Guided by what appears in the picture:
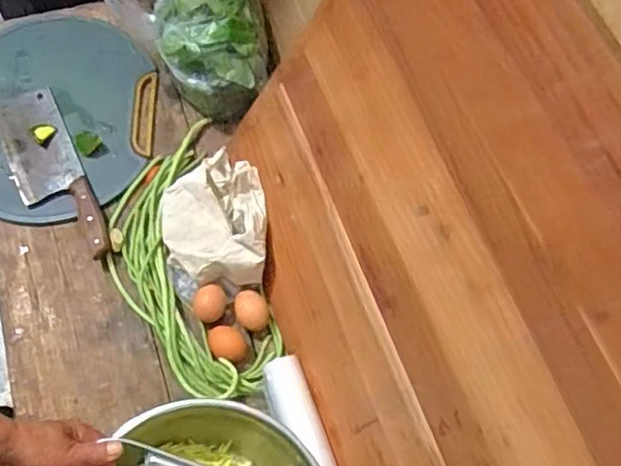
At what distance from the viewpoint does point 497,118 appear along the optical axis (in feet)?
1.600

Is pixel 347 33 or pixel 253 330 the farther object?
pixel 253 330

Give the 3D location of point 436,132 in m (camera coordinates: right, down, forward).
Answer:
(0.110, -0.089, 0.540)

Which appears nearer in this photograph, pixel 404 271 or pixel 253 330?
pixel 404 271

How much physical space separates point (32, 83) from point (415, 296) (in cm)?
68.2

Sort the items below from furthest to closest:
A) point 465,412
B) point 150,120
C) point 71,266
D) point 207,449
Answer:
1. point 150,120
2. point 71,266
3. point 207,449
4. point 465,412

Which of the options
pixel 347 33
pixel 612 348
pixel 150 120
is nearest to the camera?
pixel 612 348

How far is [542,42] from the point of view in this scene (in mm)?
448

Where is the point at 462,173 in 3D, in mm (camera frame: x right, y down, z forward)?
(126, -50, 517)

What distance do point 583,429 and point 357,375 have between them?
0.799 feet

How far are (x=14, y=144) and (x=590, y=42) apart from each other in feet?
2.388

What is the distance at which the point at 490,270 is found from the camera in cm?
49.7

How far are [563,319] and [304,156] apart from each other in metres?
0.337

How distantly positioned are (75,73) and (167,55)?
20.1 cm

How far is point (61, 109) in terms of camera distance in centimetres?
84.9

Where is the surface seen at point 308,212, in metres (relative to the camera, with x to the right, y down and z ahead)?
(-0.005, -0.024, 0.680)

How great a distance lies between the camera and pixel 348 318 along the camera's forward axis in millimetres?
643

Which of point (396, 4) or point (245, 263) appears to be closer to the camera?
point (396, 4)

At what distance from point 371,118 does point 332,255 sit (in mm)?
155

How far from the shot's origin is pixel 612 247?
41.4cm

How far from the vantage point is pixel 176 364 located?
72.5 cm

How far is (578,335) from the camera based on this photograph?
436 mm

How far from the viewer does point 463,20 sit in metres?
0.507
